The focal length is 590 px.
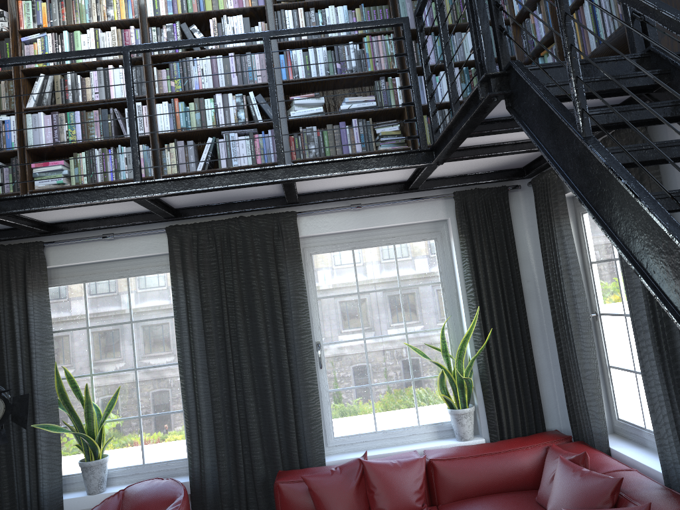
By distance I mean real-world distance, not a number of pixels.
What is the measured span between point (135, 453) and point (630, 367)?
11.2 ft

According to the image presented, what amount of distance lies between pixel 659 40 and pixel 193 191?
2.44m

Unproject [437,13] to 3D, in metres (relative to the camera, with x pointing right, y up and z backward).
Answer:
(0.50, 1.12, -3.01)

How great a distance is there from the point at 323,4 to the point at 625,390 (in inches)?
132

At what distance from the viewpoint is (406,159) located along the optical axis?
137 inches

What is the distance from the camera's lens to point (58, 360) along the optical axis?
4295mm

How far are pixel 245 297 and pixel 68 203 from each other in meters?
1.35

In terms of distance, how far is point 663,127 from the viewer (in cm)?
278

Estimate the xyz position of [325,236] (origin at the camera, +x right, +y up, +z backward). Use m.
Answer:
(-0.11, -0.04, -4.46)

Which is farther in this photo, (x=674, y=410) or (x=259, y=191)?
(x=259, y=191)

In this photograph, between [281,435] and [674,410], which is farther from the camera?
[281,435]

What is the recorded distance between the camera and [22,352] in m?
4.02

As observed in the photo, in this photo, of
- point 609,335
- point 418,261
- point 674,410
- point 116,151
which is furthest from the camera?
point 418,261

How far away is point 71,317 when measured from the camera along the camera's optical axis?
434 centimetres

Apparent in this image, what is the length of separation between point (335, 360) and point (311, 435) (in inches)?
22.6

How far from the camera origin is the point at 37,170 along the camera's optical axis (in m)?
4.04

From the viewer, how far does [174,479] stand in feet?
12.5

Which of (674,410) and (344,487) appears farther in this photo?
(344,487)

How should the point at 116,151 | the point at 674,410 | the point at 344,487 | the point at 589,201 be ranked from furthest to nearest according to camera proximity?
the point at 116,151
the point at 344,487
the point at 674,410
the point at 589,201

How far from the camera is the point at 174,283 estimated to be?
4177 mm

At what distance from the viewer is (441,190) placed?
441 centimetres

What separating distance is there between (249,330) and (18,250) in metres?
1.71

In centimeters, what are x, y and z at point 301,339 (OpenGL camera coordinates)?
(-27, -76, -412)
